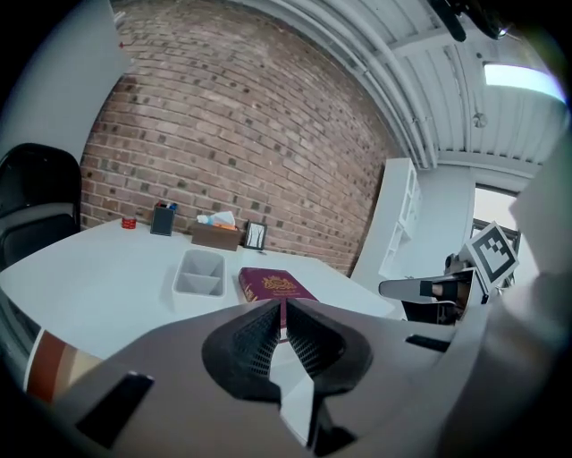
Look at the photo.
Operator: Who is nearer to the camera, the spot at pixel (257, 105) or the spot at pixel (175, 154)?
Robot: spot at pixel (175, 154)
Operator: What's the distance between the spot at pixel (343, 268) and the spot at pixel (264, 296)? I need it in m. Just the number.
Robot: 1.189
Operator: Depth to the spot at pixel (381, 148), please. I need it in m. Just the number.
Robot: 1.160
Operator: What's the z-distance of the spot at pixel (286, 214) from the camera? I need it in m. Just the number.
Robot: 0.816
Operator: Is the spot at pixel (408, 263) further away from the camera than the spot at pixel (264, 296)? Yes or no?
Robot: Yes
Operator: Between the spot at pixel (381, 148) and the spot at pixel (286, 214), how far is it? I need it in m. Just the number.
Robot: 1.347
